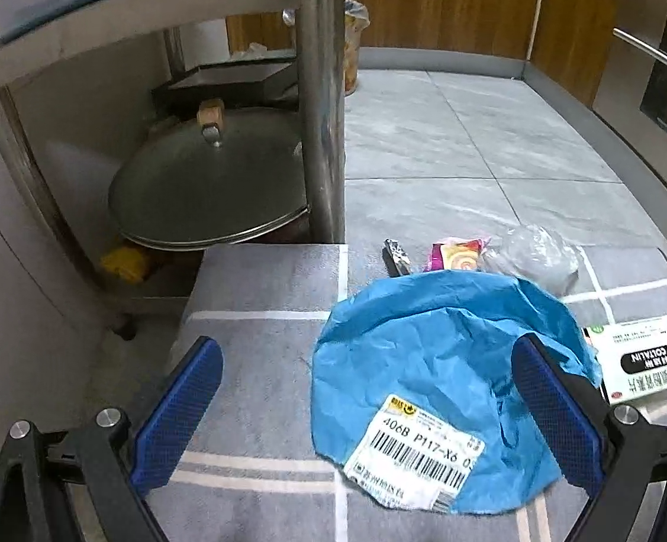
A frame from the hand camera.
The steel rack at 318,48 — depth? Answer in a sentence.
The steel rack at 318,48 has a depth from the camera of 22.7 centimeters.
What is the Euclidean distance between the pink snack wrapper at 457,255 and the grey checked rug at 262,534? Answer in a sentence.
The direct distance between the pink snack wrapper at 457,255 and the grey checked rug at 262,534 works out to 23.6 centimeters.
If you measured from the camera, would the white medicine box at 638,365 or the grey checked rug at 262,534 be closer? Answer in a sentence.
Between the grey checked rug at 262,534 and the white medicine box at 638,365, the nearer to the camera turns out to be the grey checked rug.
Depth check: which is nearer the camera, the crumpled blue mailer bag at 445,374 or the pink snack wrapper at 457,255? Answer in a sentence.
In the comparison between the crumpled blue mailer bag at 445,374 and the pink snack wrapper at 457,255, the closer to the camera is the crumpled blue mailer bag.
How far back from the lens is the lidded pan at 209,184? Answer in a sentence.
In camera coordinates, the lidded pan at 209,184 has a depth of 40.6 centimeters.
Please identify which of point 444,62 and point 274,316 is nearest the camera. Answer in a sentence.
Of point 274,316 and point 444,62, the one nearer the lens is point 274,316.
